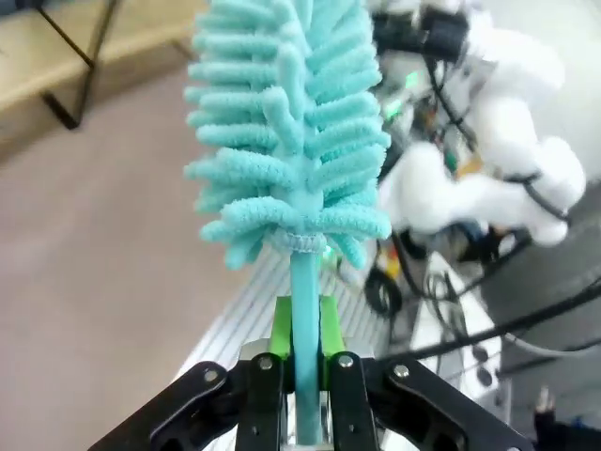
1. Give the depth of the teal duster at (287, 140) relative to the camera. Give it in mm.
About 103 mm
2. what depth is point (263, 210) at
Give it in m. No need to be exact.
About 0.10 m
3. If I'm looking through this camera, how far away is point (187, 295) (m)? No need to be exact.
About 0.53 m
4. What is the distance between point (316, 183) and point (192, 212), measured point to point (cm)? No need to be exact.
About 54 cm
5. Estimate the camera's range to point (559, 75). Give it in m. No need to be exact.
About 0.38 m
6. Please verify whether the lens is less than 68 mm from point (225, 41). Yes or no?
No
